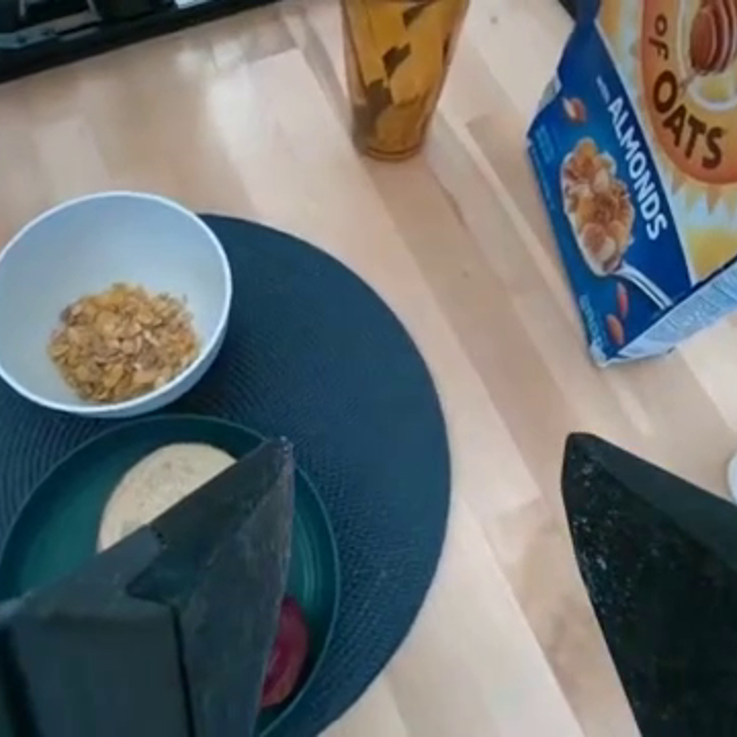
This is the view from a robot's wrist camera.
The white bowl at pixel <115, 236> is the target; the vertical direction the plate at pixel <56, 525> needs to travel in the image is up.
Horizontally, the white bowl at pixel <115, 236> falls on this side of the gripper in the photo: left
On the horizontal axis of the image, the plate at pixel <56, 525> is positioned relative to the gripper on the left.
